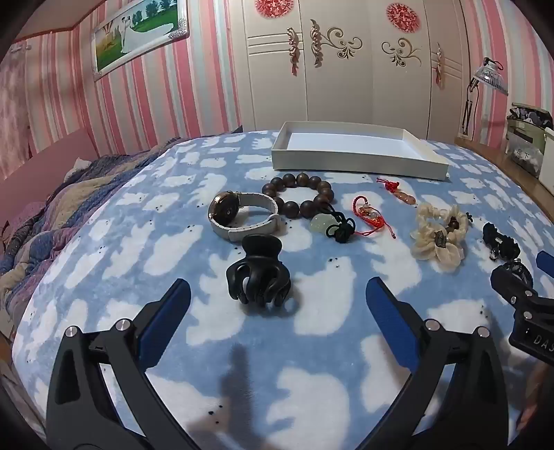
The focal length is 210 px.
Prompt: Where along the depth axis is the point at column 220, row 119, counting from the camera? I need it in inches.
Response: 68.3 inches

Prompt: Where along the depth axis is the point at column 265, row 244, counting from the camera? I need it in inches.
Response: 6.4 inches

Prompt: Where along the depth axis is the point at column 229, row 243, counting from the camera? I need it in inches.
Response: 8.6 inches

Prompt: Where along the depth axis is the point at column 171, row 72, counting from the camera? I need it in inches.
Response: 57.1 inches

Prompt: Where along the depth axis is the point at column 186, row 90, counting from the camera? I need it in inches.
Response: 61.8 inches

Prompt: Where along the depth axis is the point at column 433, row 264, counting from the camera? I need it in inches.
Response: 6.7 inches

